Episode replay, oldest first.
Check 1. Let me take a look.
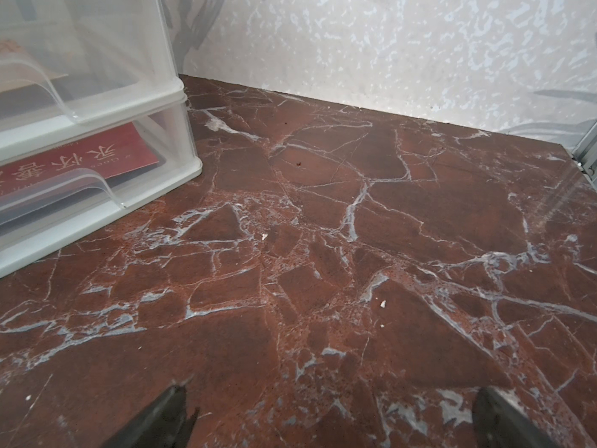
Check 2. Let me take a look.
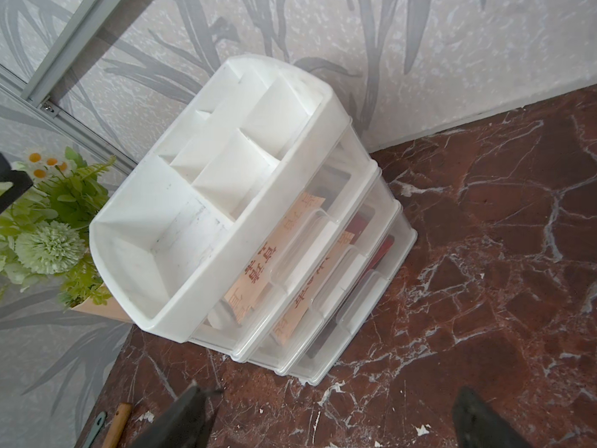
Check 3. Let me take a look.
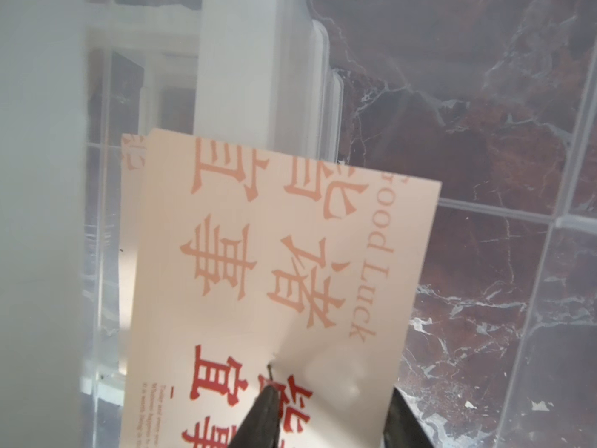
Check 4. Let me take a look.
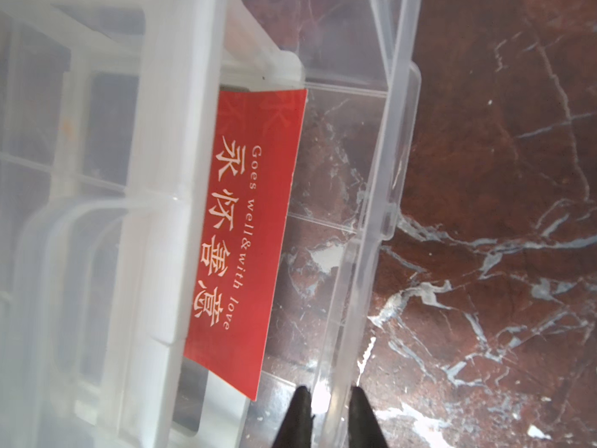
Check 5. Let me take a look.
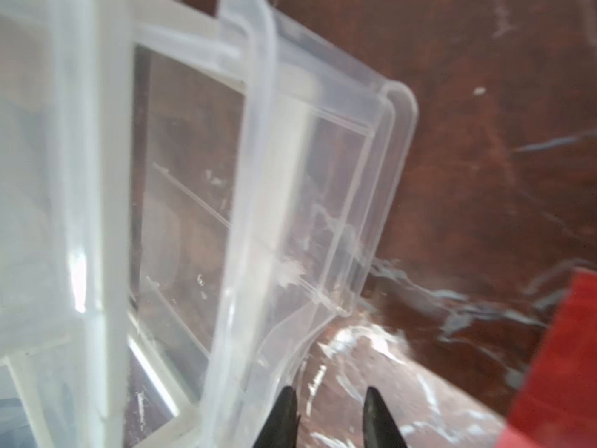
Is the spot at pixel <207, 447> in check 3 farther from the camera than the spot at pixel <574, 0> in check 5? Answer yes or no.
Yes.

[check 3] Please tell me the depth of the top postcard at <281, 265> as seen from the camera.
Roughly 8.8cm.

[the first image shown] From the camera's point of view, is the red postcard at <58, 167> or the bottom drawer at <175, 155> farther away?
The bottom drawer.

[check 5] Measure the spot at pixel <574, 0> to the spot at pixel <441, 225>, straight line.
Roughly 5.9cm.

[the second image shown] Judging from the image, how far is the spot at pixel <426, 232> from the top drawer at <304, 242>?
Roughly 19.2cm.

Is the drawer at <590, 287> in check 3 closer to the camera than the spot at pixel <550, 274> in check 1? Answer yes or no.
Yes.

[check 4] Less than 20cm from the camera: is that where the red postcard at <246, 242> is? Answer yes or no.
Yes.

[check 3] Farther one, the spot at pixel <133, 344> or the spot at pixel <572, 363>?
The spot at pixel <572, 363>.

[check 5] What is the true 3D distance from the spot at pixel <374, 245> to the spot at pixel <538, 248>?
Roughly 5.0cm.

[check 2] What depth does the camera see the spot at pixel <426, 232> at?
Roughly 37.6cm.

